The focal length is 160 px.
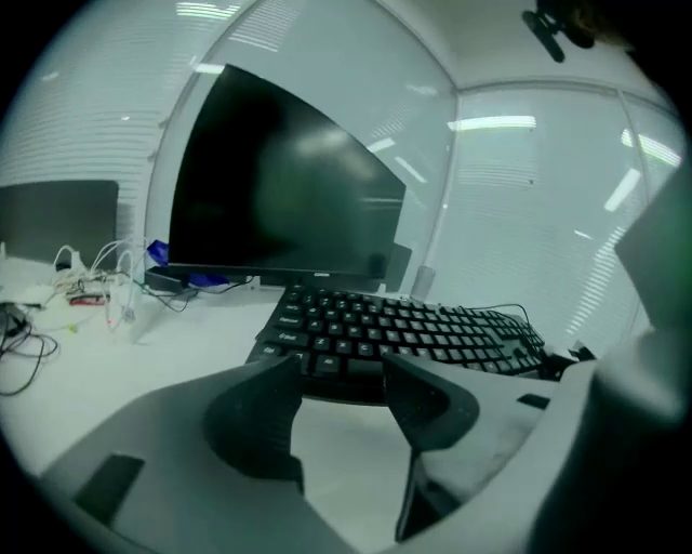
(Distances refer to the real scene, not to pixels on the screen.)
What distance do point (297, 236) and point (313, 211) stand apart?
6.3cm

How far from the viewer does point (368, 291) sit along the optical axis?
719 mm

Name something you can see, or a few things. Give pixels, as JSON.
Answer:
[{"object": "keyboard", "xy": [400, 329]}]

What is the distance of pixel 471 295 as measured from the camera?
72.9 centimetres

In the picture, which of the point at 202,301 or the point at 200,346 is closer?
the point at 200,346

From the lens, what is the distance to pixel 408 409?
63 millimetres

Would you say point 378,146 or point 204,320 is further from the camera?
point 378,146

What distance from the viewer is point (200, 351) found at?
0.197 m

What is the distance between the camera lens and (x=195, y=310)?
0.274 m

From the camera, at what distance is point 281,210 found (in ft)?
0.933

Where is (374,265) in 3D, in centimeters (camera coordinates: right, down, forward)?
(9.8, -3.7, 55.0)

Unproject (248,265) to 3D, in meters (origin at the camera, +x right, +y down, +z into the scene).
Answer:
(-0.179, -0.020, 0.273)

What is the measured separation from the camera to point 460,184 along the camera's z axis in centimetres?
79.5

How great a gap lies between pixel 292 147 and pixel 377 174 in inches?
10.62

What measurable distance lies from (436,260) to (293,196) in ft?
2.987

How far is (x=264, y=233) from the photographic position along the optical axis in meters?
0.277

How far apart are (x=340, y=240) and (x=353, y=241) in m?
0.049

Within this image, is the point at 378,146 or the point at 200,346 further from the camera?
the point at 378,146
